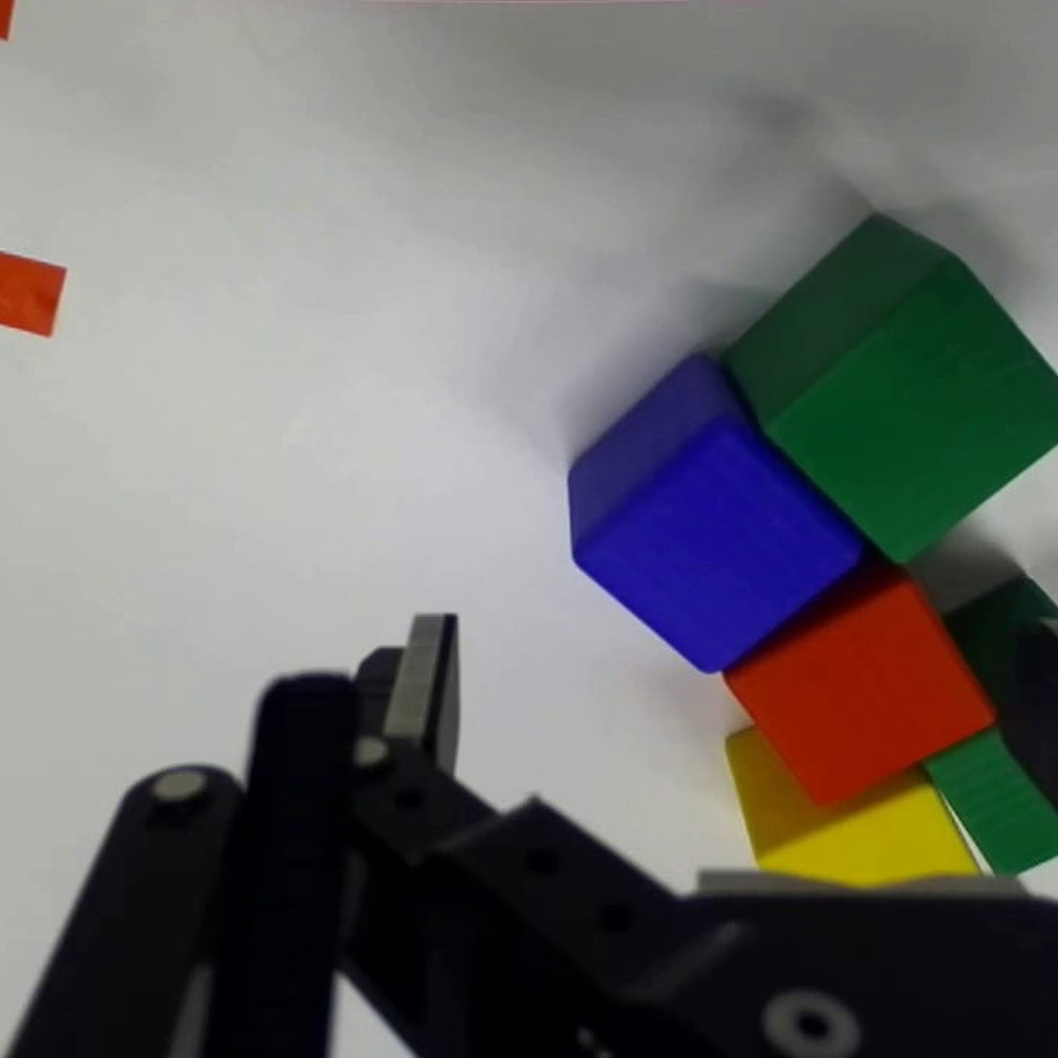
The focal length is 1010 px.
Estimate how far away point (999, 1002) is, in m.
0.074
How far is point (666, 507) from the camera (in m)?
0.220
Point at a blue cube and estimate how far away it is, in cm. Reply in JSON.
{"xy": [722, 538], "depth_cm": 22.4}
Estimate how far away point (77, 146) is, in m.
0.234
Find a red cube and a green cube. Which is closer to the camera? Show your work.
Red cube: pixel (863, 682), depth ≈ 24.0 cm
Green cube: pixel (922, 404), depth ≈ 20.9 cm
Depths: 20.9 < 24.0
Closer to the camera: green cube
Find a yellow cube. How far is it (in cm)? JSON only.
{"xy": [870, 838], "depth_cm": 26.2}
